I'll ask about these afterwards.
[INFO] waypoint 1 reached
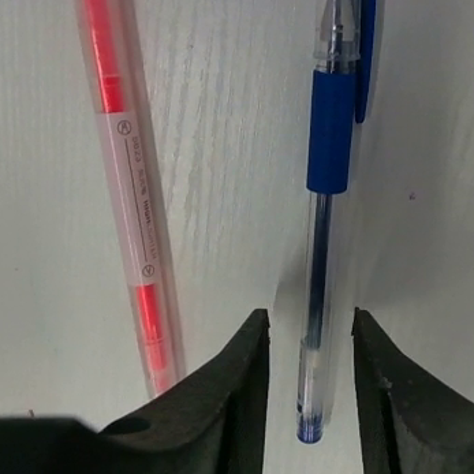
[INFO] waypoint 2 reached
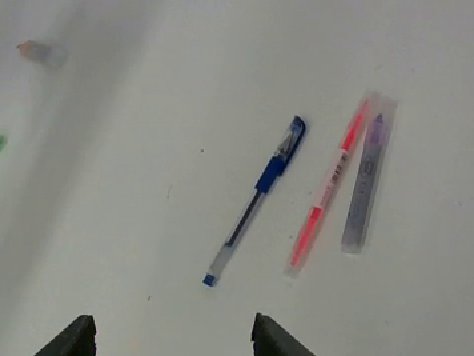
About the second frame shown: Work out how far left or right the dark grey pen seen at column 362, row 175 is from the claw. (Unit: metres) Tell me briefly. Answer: 0.131 metres right or so.
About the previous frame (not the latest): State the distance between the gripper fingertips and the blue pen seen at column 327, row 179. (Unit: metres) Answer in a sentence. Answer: I'd put it at 0.041 metres.
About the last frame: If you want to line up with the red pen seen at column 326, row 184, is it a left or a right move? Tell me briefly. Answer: Right, no doubt.
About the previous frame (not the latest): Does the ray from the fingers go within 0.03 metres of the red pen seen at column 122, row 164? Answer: no
